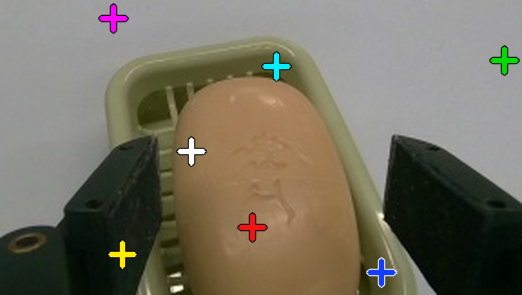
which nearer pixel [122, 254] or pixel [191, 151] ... pixel [122, 254]
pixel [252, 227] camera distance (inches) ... 4
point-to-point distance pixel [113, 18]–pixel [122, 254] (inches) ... 7
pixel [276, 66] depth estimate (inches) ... 7
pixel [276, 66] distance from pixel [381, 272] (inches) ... 4
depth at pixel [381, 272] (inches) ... 5
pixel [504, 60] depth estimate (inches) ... 9
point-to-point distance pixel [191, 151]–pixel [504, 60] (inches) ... 7
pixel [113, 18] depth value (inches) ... 8
